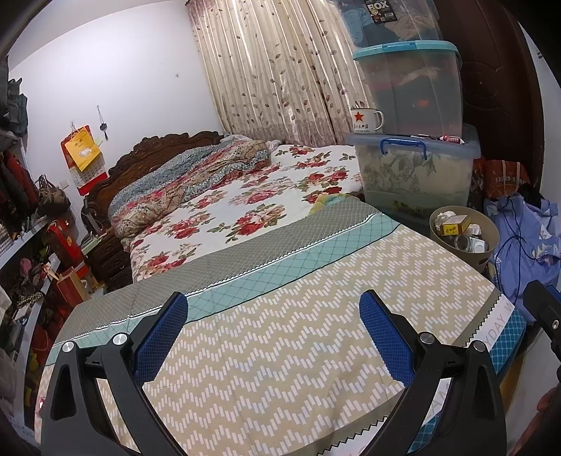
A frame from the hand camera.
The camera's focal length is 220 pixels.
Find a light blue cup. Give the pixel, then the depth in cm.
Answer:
I can't find the light blue cup in this picture.
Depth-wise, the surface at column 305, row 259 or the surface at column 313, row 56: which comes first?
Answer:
The surface at column 305, row 259
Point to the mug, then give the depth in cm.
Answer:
column 364, row 121, 57.4 cm
